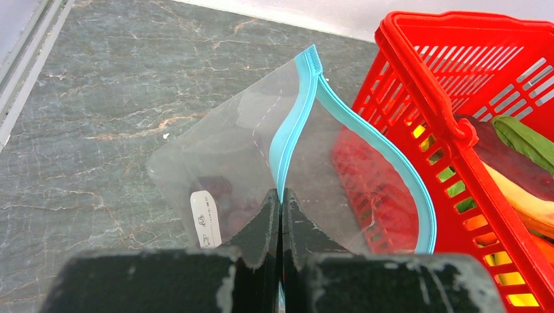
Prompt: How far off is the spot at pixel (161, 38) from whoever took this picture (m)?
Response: 0.526

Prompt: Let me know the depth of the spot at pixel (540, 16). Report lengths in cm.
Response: 68.1

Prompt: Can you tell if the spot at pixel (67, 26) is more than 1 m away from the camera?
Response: no

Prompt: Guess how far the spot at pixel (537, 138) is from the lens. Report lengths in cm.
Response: 39.1

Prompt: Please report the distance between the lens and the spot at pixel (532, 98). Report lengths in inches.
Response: 16.7

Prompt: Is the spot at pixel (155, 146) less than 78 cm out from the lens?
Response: yes

